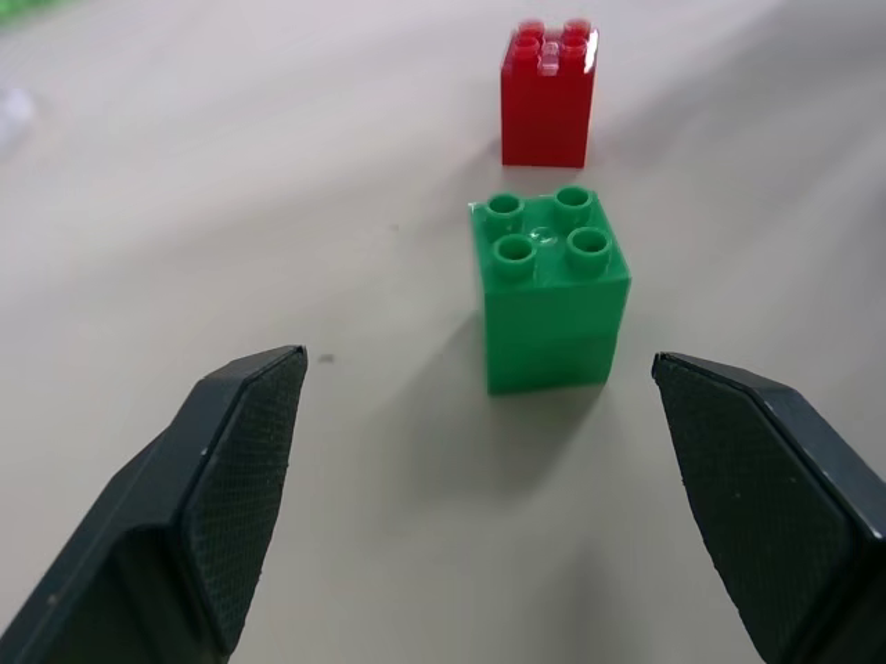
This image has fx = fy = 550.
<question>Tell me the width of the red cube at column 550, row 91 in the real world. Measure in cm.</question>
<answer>Probably around 3.0 cm.</answer>
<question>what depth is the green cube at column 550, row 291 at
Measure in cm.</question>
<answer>It's about 11.8 cm away.</answer>
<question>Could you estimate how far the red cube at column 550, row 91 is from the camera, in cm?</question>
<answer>18.5 cm from the camera.</answer>
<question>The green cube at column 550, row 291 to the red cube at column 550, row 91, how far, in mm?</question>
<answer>Just about 100 mm.</answer>
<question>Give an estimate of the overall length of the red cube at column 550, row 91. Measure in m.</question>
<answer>I'd say 0.051 m.</answer>
